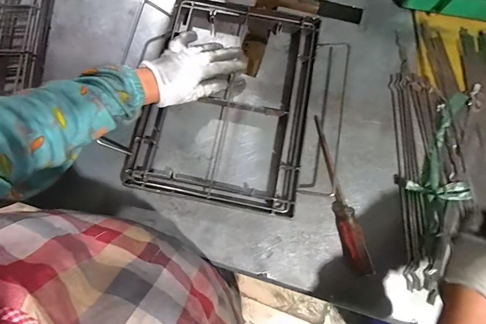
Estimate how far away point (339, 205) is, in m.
0.434
